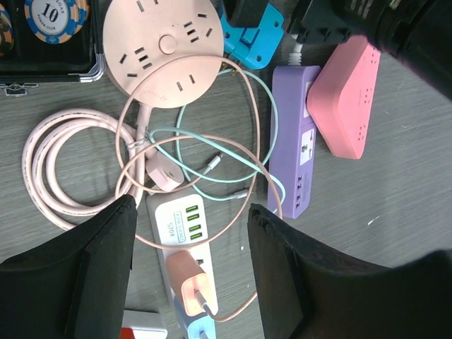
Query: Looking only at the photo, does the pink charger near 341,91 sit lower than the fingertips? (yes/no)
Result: no
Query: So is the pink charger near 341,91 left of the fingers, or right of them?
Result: right
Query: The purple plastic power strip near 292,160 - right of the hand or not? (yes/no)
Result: yes
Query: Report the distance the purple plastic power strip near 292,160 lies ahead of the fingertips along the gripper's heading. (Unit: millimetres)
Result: 133 mm
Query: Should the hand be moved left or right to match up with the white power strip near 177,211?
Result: left
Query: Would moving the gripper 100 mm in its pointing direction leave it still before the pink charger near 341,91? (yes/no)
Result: yes
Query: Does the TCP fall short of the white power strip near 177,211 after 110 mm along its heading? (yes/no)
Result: no
